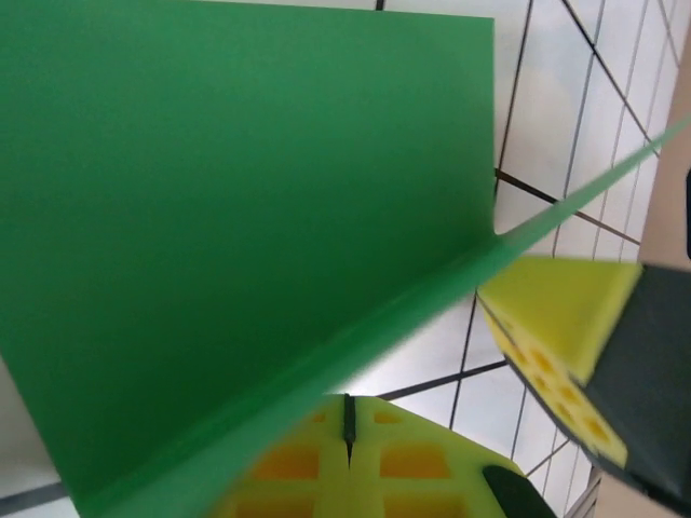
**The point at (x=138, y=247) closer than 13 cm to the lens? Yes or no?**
yes

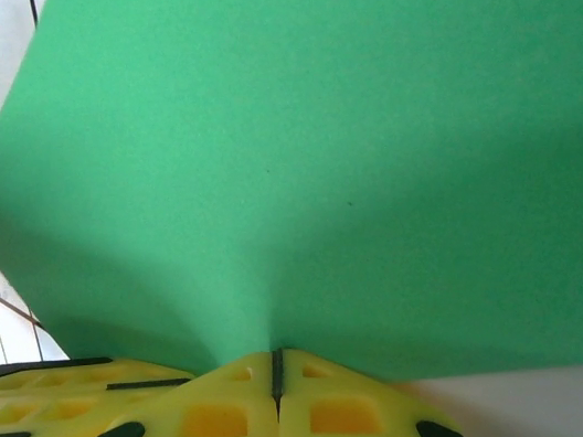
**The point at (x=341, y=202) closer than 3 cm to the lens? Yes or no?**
no

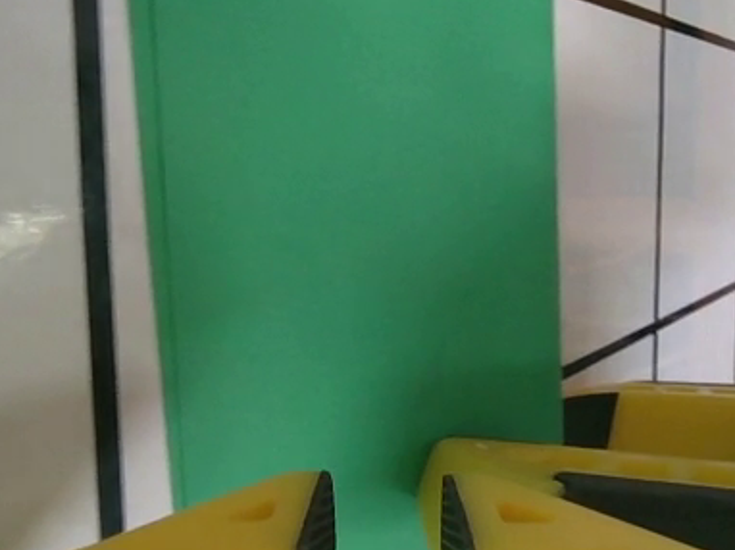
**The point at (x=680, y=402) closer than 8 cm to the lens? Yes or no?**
no

